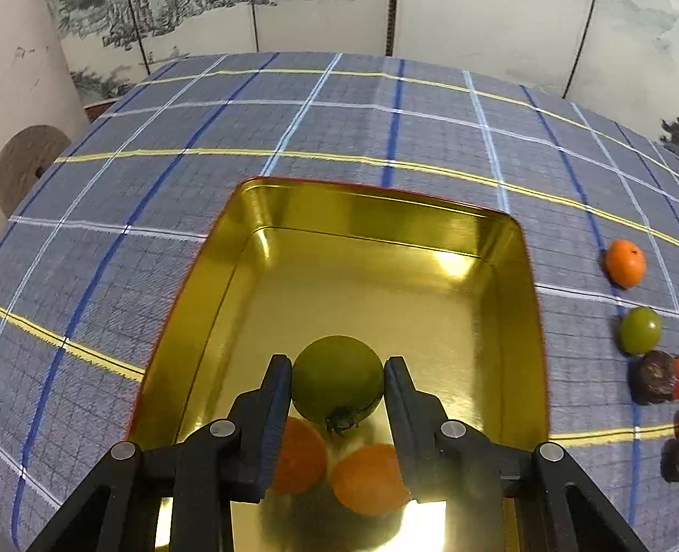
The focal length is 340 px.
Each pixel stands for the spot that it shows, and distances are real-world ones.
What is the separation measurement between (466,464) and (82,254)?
305mm

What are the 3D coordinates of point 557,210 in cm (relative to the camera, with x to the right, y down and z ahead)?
(20.1, -6.1, 25.9)

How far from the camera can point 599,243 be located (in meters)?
0.238

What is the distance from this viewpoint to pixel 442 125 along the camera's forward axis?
32.9 centimetres

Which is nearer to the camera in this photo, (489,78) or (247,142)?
(247,142)

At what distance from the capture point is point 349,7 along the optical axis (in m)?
0.662

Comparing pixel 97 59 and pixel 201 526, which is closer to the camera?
pixel 201 526

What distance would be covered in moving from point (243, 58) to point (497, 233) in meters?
0.507

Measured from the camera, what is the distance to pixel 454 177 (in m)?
0.276

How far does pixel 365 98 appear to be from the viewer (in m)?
0.359

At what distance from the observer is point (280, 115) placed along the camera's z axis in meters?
0.334

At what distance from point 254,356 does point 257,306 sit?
0.032 metres

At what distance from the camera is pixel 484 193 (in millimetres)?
265

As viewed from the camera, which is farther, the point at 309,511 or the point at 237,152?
the point at 237,152

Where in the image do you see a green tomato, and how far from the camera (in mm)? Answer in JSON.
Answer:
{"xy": [338, 379], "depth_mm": 109}

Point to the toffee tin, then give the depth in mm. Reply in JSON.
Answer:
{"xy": [379, 231], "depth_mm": 219}

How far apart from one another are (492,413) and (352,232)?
0.144 metres

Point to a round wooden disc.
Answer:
(29,171)

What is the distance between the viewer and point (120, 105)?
0.394 m

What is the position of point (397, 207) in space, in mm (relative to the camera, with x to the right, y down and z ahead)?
(36, -42, 200)
